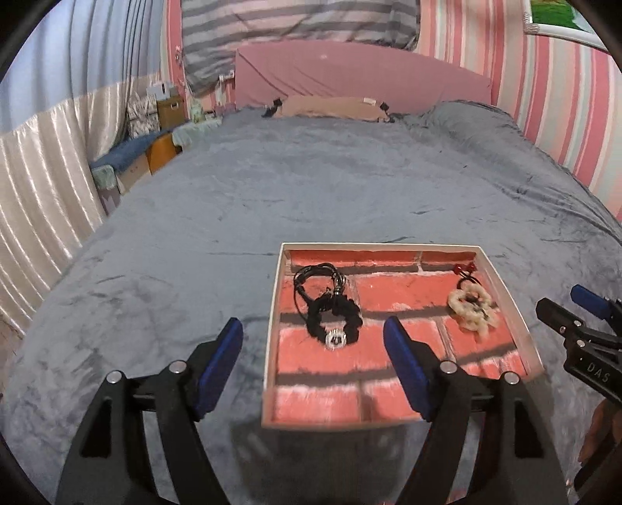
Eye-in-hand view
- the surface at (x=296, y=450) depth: 16.5 cm
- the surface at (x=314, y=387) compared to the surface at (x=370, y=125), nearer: the surface at (x=314, y=387)
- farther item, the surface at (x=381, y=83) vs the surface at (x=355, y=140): the surface at (x=381, y=83)
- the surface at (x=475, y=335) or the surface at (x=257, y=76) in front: the surface at (x=475, y=335)
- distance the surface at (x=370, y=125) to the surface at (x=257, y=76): 94.6 cm
